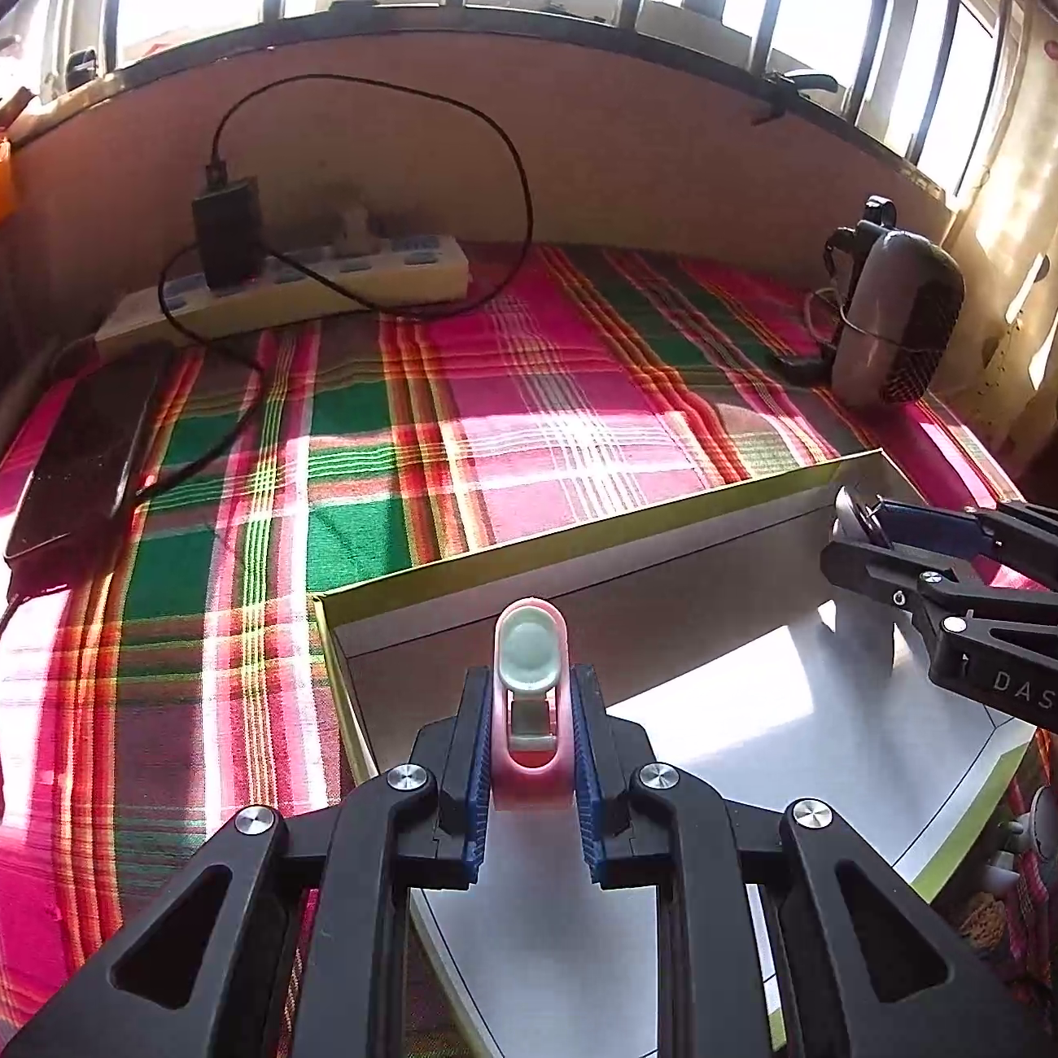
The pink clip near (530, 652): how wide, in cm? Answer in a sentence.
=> The pink clip near (530, 652) measures 1.7 centimeters across.
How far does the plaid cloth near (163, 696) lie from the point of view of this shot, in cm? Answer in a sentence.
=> From the viewpoint of this photo, the plaid cloth near (163, 696) is 12.5 centimeters away.
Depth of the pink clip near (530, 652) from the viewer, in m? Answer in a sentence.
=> Measured from the camera, the pink clip near (530, 652) is 0.113 meters away.
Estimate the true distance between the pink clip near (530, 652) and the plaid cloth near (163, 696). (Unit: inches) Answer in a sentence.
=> Taking depth into account, the pink clip near (530, 652) and the plaid cloth near (163, 696) are 4.7 inches apart.
